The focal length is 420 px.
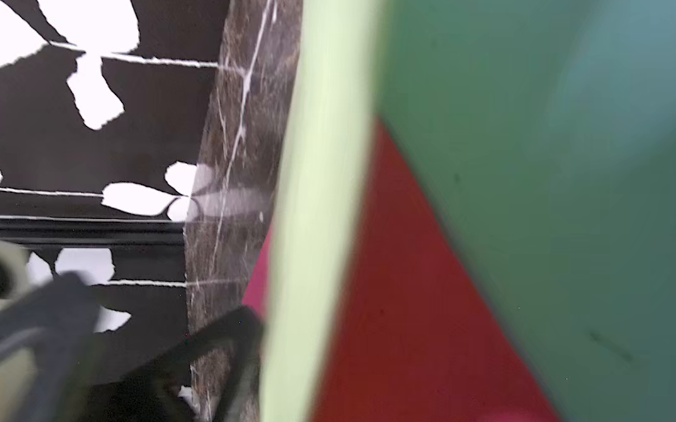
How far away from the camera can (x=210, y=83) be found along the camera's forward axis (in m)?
0.405

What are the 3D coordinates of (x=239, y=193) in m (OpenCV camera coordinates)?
(-0.066, -0.010, 0.275)

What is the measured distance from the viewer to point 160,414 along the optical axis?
15.9 centimetres

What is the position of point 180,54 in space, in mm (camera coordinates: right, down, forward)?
(-141, -129, 372)

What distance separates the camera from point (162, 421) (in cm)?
15.9

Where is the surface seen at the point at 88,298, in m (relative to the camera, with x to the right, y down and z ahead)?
(-0.056, 0.018, 0.085)

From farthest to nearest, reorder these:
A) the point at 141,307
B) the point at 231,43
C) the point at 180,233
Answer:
the point at 180,233 → the point at 141,307 → the point at 231,43

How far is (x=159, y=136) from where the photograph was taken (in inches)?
17.52

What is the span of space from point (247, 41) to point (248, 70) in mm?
19

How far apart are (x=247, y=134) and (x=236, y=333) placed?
134 millimetres

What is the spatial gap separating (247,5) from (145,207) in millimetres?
371

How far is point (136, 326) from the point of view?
1.735 feet

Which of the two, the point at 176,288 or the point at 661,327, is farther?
the point at 176,288

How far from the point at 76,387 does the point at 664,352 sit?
9.7 cm

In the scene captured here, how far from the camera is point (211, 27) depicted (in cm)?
35.9

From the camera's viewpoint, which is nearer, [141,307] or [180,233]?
[141,307]

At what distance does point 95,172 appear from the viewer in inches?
18.46

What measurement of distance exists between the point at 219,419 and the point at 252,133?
0.494ft

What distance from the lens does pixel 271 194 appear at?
215 millimetres

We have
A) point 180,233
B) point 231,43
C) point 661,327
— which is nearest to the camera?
point 661,327

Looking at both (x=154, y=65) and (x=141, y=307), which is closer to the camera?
(x=154, y=65)

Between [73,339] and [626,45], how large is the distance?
0.106 m

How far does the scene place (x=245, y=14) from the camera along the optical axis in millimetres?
269
